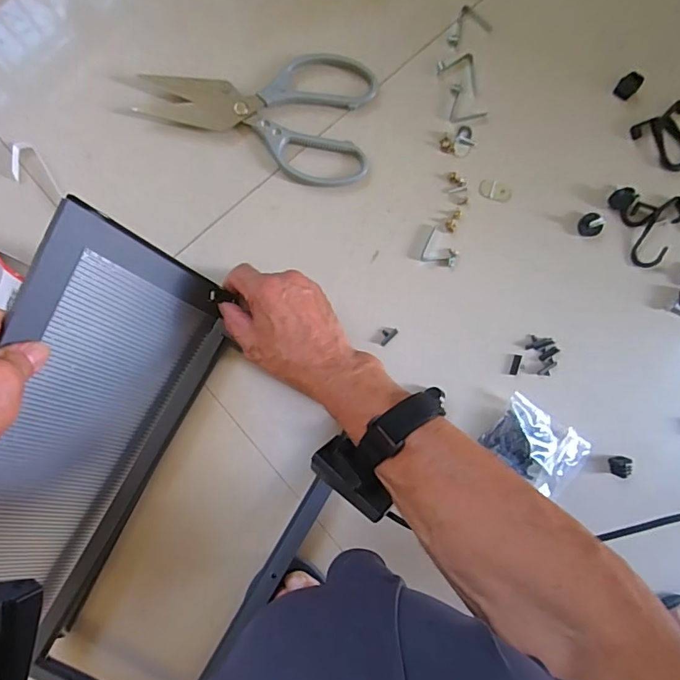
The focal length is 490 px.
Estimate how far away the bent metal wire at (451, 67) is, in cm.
43.2
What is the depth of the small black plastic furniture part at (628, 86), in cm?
43.9
